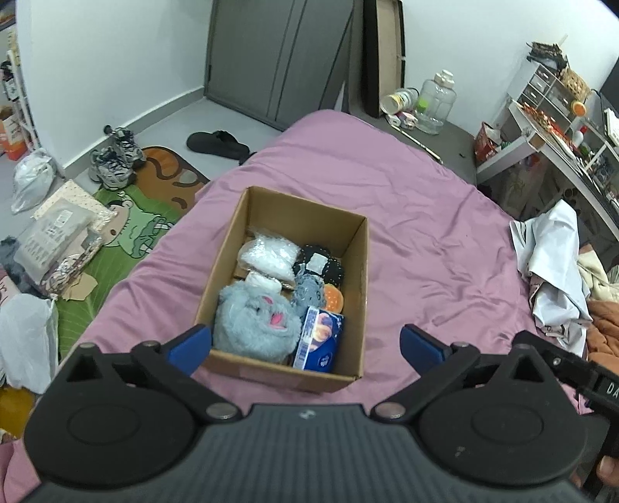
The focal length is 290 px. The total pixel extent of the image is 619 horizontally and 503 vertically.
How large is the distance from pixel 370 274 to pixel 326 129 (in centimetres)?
36.4

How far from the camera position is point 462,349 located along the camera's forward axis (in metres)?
0.085

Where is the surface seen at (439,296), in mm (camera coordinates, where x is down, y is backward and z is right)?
(60, -415, 209)

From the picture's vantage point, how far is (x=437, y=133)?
843 mm

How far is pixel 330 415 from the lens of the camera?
0.058 meters

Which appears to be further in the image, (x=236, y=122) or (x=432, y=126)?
(x=236, y=122)

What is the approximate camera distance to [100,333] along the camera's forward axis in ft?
0.897

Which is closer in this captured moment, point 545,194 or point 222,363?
point 222,363

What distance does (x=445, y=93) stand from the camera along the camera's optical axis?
724 mm

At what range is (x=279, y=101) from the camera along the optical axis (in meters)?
1.267

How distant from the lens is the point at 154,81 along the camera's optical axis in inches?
40.64

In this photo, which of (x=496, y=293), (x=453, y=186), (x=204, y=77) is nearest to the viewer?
(x=496, y=293)

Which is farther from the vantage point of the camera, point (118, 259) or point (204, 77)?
point (204, 77)

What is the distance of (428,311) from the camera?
39.6 centimetres

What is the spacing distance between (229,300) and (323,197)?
0.856ft

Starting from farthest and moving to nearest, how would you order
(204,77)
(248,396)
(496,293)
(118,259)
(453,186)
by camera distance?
(204,77), (118,259), (453,186), (496,293), (248,396)

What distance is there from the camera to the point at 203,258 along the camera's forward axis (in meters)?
0.362

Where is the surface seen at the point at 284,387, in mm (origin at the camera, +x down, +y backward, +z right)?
(144, -300, -24)

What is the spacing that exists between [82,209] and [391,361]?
1.050m

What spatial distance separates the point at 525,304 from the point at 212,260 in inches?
23.32

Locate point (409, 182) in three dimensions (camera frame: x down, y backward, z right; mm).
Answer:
(-159, -566, 218)

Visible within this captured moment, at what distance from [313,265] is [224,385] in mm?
184

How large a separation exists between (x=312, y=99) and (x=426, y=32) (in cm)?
61.4
